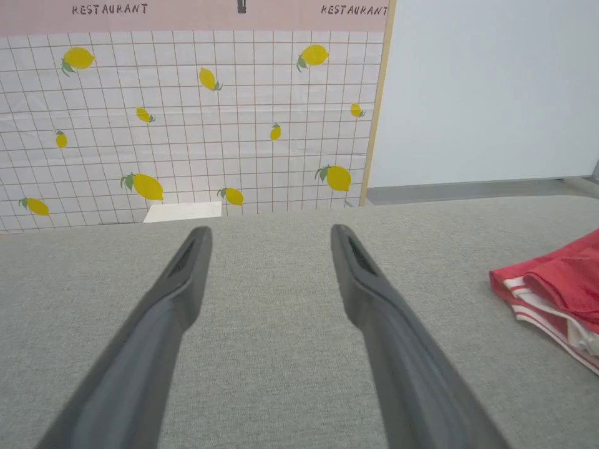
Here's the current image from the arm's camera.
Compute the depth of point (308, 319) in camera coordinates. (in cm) 27.6
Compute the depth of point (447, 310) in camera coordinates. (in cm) 29.8
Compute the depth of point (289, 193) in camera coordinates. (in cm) 98.0
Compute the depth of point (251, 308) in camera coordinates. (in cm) 28.3
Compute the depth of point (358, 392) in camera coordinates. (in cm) 22.6
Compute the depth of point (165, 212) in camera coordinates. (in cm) 87.1
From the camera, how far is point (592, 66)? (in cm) 118.9
